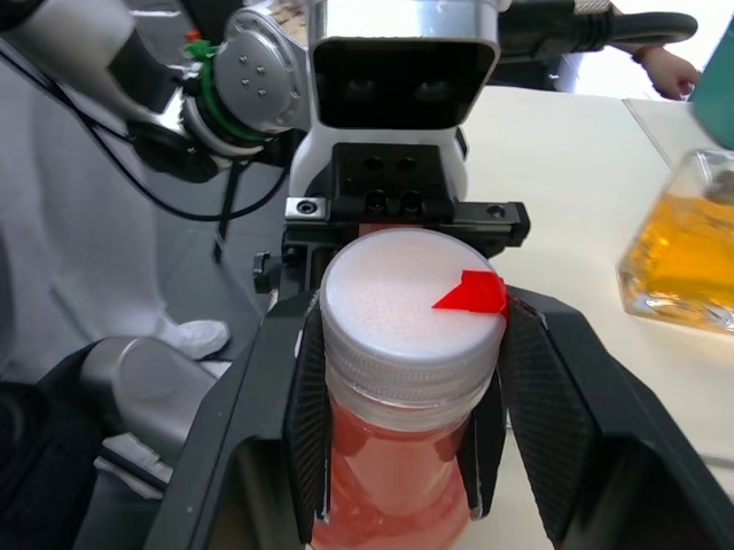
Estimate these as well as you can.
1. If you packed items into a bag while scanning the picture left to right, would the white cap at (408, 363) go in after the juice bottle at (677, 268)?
no
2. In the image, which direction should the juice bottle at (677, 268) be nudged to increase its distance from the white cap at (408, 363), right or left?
right
